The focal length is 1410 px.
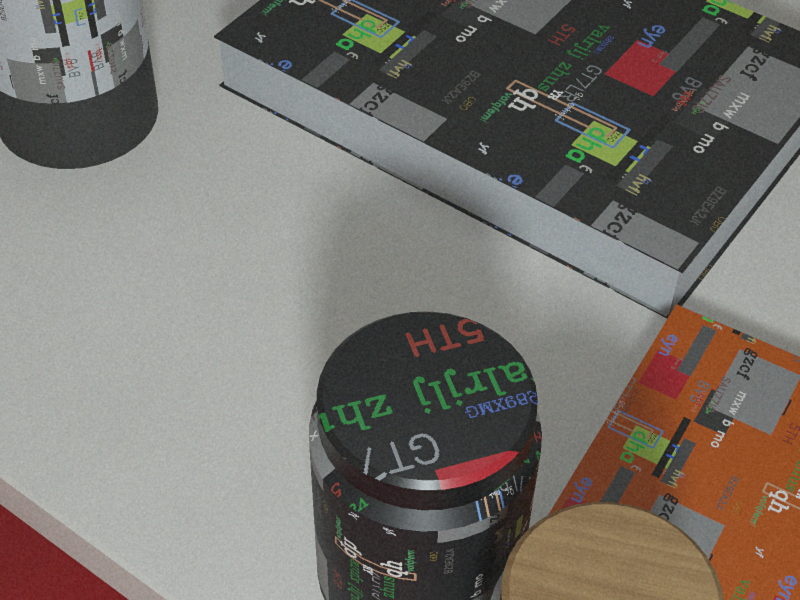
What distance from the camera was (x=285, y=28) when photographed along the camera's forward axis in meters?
0.664

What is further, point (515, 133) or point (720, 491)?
point (515, 133)

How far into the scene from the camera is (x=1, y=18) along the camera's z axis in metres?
0.582

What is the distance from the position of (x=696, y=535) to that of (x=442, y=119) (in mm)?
221

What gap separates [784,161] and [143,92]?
29.5 centimetres

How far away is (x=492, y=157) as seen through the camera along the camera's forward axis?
23.97 inches

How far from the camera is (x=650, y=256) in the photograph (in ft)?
1.881

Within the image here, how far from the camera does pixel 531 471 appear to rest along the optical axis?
17.07 inches

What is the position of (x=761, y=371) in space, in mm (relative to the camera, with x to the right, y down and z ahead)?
(143, 28, 555)

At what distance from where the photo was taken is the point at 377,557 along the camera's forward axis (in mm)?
438

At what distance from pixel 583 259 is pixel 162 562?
0.719 feet

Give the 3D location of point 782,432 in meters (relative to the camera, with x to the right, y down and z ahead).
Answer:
(0.146, 0.051, 0.536)

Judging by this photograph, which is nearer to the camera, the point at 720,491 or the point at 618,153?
the point at 720,491

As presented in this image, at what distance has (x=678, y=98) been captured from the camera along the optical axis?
2.085 ft

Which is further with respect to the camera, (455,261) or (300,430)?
(455,261)

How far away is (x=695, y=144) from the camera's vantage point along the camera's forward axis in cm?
61.6

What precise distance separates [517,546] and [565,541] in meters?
0.013
